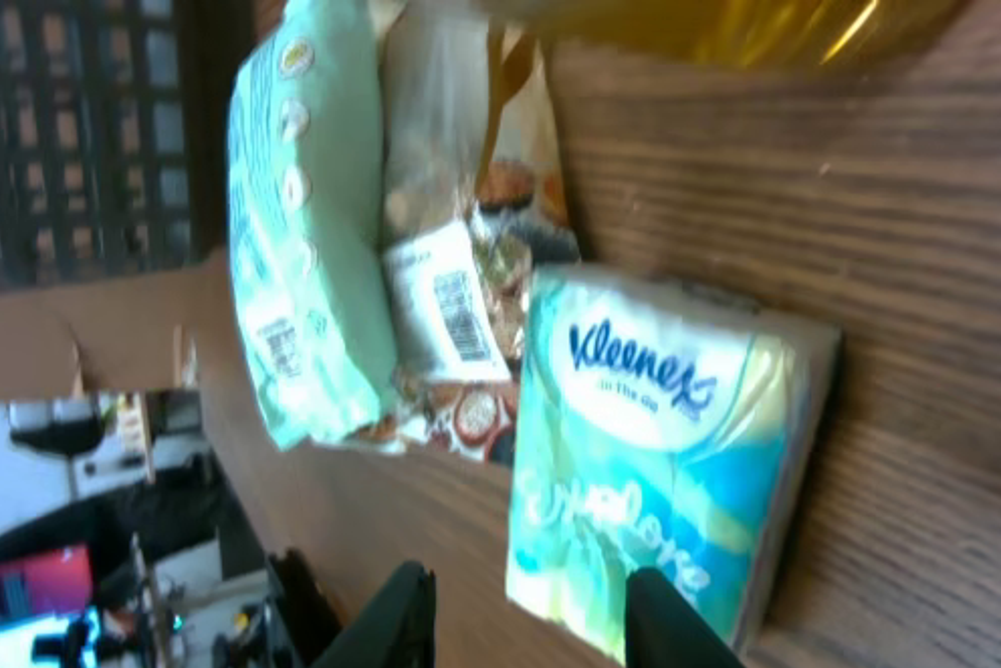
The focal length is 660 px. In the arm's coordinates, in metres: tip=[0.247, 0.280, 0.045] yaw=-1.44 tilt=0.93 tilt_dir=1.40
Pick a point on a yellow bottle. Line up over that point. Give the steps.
Yellow bottle: pixel (747, 33)
Going straight down, the gripper lands at: (675, 546)
Error right in the image ≈ -0.006 m, ignoring height (the point only appears right of the landing spot because of the viewpoint)
Error up in the image ≈ 0.085 m
Image right, in the arm's axes = (cos(yaw), sin(yaw)) = (cos(-1.44), sin(-1.44)) = (0.130, -0.991)
Image up, in the arm's axes = (-sin(yaw), cos(yaw)) = (0.991, 0.130)
Move = error right × image right + error up × image up = -0.006 × (0.130, -0.991) + 0.085 × (0.991, 0.130) = (0.083, 0.017) m
Target = tip + move = (0.247, 0.280) + (0.083, 0.017) = (0.330, 0.297) m
Distance to move = √(0.083² + 0.017²) = 0.085 m
Lined up already (within 0.02 m)? 0.085 ≥ 0.02, so no
